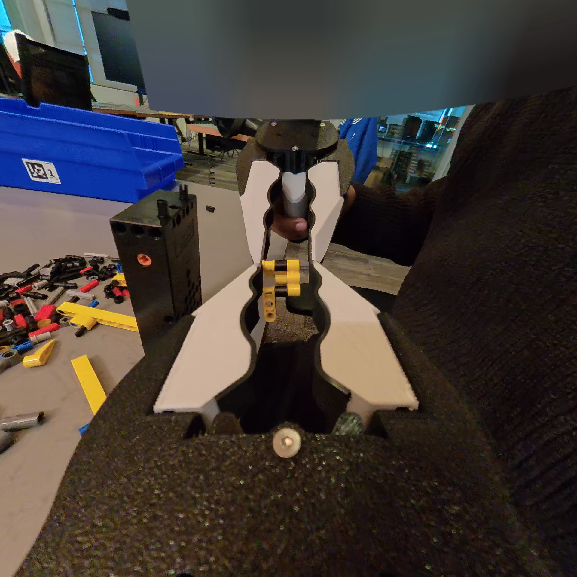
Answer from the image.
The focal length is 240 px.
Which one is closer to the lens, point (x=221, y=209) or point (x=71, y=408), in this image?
point (x=71, y=408)
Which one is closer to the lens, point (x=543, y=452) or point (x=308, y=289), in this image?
point (x=543, y=452)
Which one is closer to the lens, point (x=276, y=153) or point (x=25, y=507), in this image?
point (x=25, y=507)
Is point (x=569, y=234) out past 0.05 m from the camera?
Yep
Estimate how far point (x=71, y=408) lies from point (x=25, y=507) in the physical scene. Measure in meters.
0.044
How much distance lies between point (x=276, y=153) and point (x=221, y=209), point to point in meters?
0.263
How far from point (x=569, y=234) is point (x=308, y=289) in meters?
0.324
